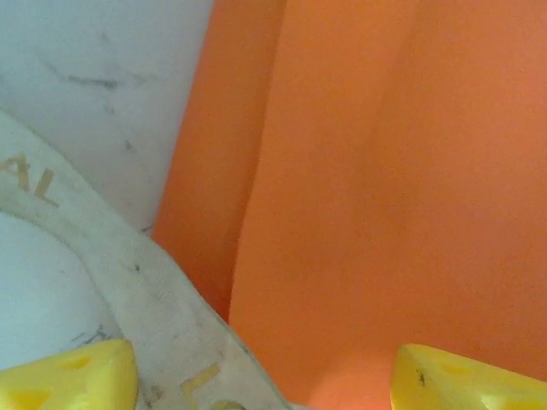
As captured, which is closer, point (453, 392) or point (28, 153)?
point (453, 392)

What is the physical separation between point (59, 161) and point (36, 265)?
0.089 ft

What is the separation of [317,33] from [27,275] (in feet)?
0.319

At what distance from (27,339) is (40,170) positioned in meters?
0.045

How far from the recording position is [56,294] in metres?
0.114

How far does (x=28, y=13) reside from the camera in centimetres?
9.9

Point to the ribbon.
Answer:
(206, 401)

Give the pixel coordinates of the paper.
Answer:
[409, 183]

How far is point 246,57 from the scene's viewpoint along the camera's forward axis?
115 millimetres

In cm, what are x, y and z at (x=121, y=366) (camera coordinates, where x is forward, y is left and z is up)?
(8.4, 3.0, -3.1)

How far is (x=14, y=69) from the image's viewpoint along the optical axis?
0.100 m

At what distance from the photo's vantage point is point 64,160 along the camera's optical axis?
0.109 m

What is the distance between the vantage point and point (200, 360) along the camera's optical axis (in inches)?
3.63

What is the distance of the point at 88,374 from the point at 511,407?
0.070 meters

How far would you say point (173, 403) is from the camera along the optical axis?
3.55 inches

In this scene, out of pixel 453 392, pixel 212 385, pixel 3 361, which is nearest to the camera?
pixel 453 392

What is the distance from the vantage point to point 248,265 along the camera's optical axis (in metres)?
0.124

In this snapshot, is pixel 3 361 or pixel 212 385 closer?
pixel 212 385

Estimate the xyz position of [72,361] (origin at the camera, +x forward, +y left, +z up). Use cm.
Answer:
(7.9, 3.7, -2.9)
